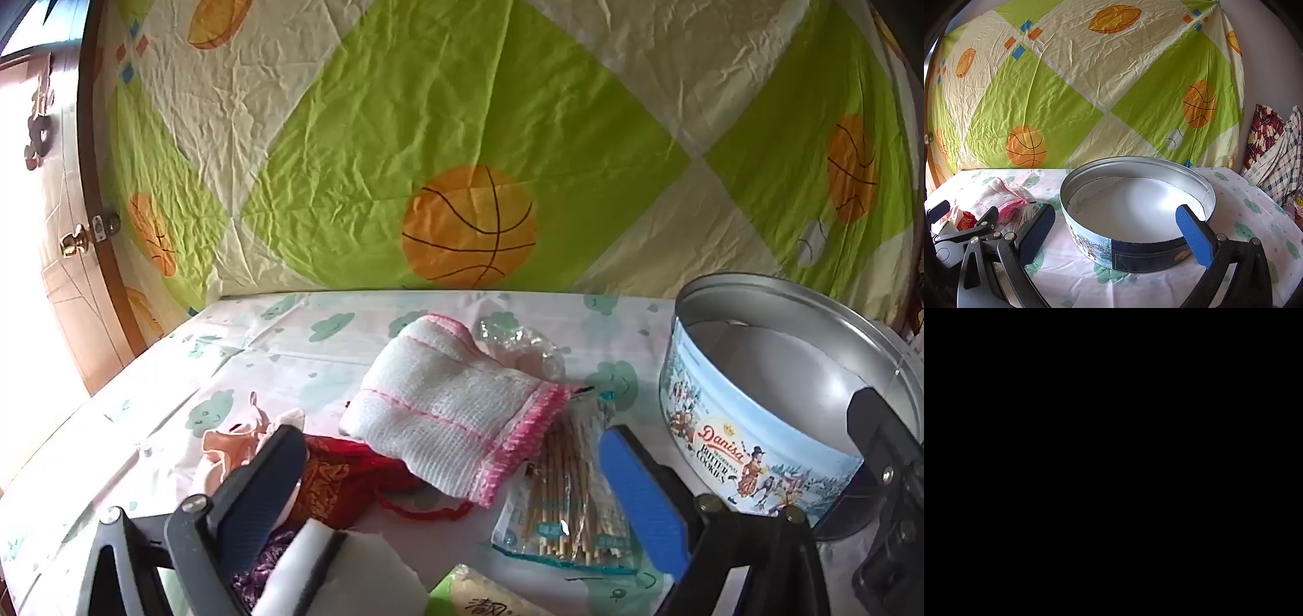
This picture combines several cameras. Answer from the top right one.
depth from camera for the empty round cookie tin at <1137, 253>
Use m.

0.13 m

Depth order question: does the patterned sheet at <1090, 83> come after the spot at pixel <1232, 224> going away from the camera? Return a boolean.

True

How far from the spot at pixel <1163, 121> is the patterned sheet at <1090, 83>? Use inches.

9 in

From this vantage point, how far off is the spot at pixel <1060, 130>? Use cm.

37 cm

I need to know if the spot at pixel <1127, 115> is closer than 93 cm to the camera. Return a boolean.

True

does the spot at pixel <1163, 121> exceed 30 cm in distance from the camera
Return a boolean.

True

